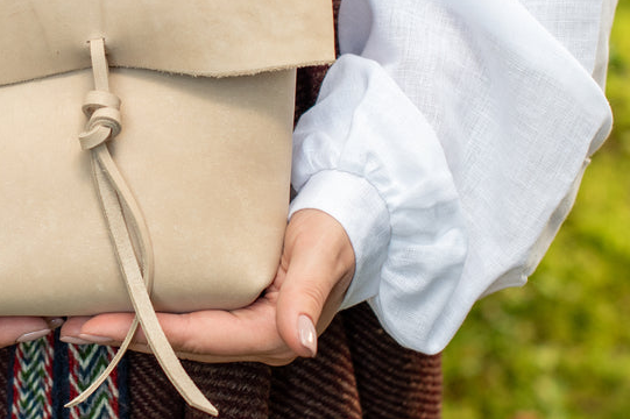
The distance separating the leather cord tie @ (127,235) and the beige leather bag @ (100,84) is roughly 66 mm.
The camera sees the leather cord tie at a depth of 743 mm.
